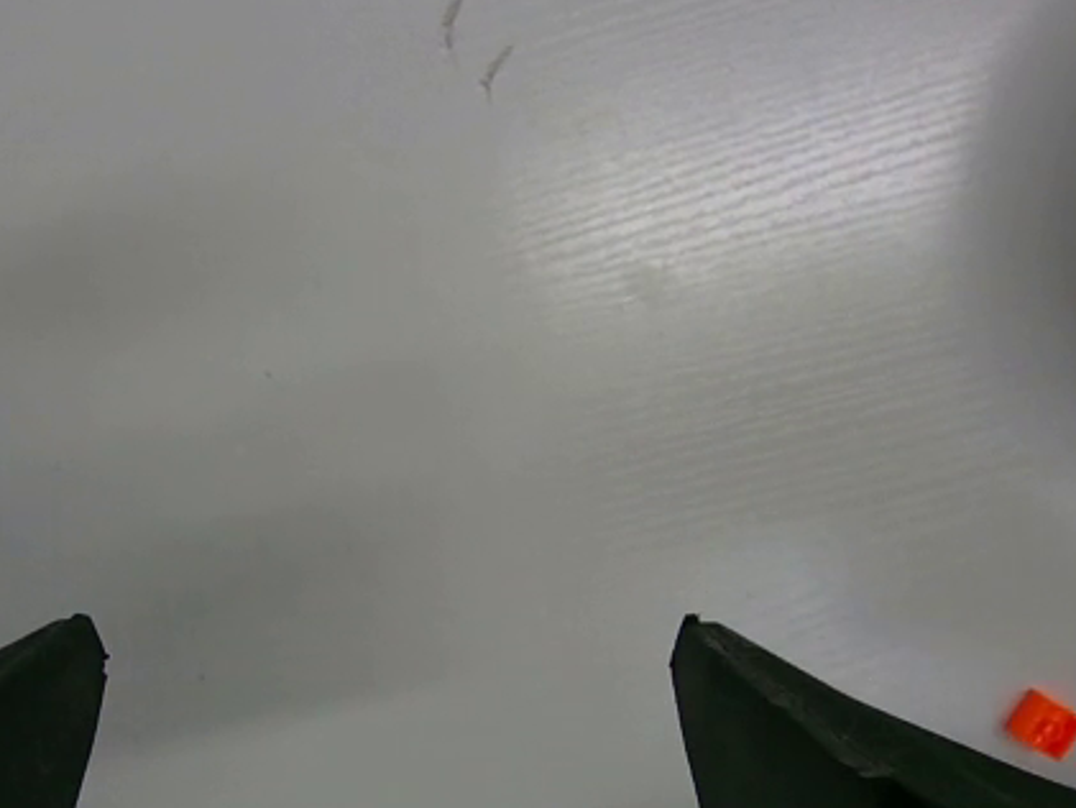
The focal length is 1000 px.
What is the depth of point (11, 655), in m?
0.13
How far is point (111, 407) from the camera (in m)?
0.28
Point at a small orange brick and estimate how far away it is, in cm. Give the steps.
Pixel: (1041, 722)
Endpoints: (1016, 705), (1072, 742)
Span in the image = sqrt((1072 - 1016)^2 + (742 - 705)^2) = 67 px
Actual span ≈ 2.1 cm
Distance = focal length * actual span / span in the image = 1000 * 2.1 / 67 = 31.3 cm
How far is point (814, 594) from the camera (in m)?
0.30
